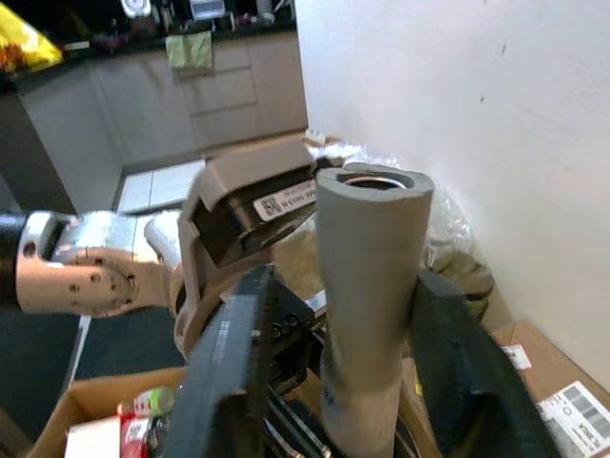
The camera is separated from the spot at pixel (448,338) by 0.076 m.
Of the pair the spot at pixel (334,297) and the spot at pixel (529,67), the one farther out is the spot at pixel (529,67).
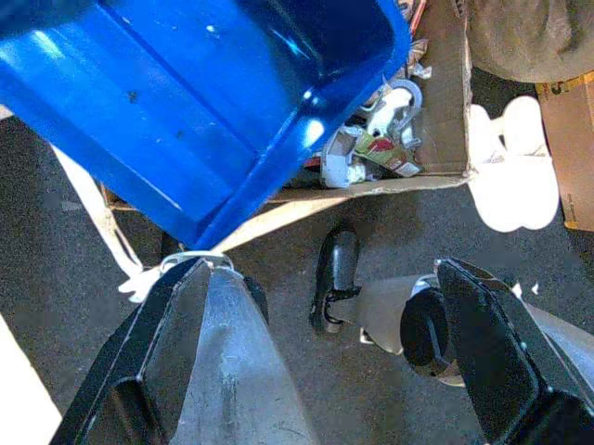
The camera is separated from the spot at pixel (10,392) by 0.585 m.
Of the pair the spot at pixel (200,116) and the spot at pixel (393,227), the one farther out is the spot at pixel (393,227).
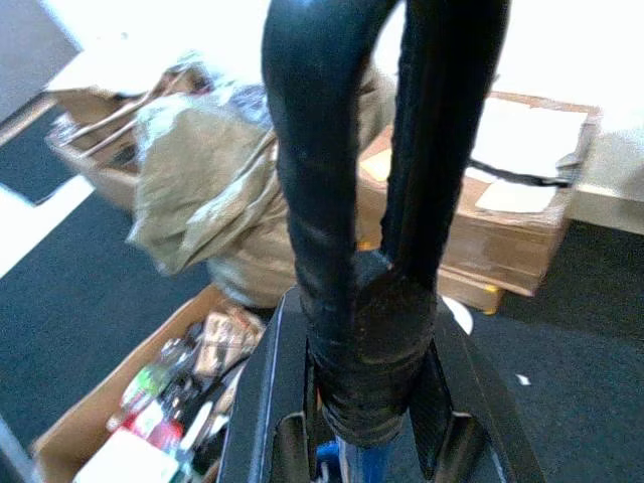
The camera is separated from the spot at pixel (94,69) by 1.096 m.
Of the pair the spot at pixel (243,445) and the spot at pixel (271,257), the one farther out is the spot at pixel (271,257).
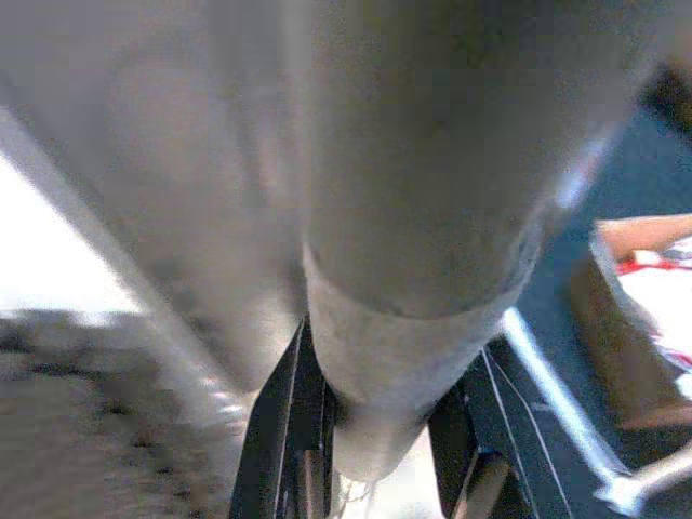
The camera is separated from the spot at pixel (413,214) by 0.053 m.
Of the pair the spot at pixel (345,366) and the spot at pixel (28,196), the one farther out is the spot at pixel (28,196).
